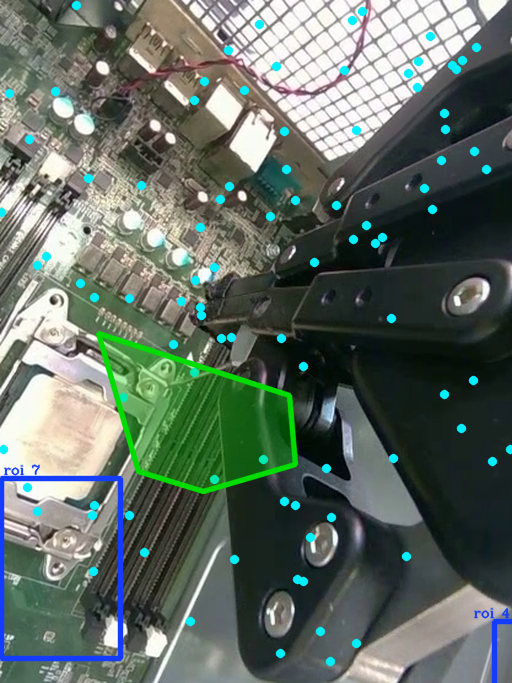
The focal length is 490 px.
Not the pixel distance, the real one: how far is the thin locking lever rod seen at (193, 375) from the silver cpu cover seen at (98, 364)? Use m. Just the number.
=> 0.045
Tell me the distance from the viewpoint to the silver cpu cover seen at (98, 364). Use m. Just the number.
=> 0.199
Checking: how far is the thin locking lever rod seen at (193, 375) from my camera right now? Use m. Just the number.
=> 0.226
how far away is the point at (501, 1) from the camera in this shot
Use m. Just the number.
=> 0.130
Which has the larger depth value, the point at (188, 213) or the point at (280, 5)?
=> point at (188, 213)
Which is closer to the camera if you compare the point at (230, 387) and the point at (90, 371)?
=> point at (230, 387)
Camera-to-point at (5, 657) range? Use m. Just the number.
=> 0.186
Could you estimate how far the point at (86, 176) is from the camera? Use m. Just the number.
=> 0.201
